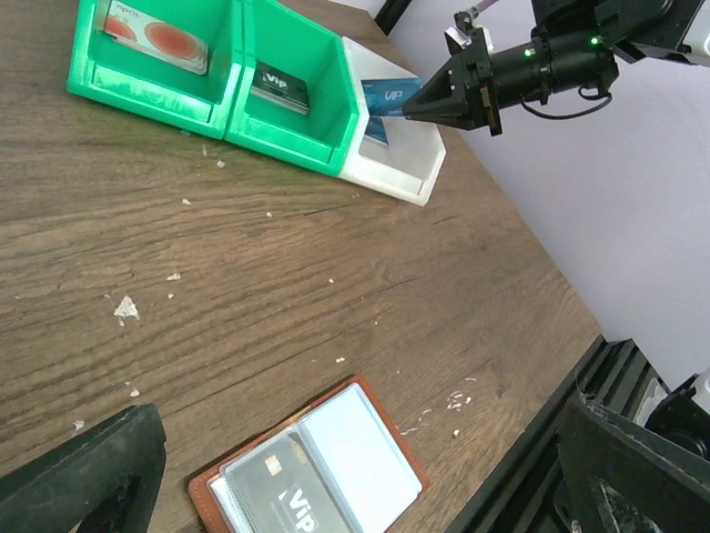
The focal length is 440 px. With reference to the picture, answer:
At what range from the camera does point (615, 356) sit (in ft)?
2.114

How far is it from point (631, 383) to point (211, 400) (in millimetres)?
602

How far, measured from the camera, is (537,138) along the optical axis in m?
0.724

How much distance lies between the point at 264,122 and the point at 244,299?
0.168 meters

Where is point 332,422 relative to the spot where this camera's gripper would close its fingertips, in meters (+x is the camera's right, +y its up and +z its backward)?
(-0.021, -0.077, -0.225)

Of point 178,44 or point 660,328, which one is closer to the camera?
point 178,44

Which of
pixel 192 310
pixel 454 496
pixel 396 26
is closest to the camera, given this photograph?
pixel 192 310

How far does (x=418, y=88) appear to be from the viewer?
51.0cm

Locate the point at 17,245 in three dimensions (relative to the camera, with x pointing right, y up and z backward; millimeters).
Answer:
(-219, 16, -275)

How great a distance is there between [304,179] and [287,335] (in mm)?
187

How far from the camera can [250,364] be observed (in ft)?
1.055

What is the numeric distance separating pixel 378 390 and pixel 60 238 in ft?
0.871

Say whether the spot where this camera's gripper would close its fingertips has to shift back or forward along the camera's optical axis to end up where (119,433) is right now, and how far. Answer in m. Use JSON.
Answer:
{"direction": "back", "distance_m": 0.017}

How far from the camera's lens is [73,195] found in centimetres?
31.3

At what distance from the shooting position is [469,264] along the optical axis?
0.555m

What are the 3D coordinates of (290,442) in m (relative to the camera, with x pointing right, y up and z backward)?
(-0.047, -0.118, -0.296)

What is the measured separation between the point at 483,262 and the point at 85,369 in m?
0.461

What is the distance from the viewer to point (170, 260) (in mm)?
329

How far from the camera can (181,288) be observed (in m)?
0.323

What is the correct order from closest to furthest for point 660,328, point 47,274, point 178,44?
1. point 47,274
2. point 178,44
3. point 660,328

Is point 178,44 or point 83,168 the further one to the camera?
point 178,44

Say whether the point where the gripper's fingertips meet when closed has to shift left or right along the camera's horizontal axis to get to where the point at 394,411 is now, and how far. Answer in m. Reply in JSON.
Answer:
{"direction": "right", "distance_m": 0.029}

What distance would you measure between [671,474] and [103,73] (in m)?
0.408

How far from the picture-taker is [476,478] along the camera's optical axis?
38.3cm

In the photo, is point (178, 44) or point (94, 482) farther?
point (178, 44)

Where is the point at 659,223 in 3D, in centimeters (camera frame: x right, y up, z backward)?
(44.3, 6.9, -63.5)

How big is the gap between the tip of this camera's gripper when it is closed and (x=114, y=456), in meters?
0.048
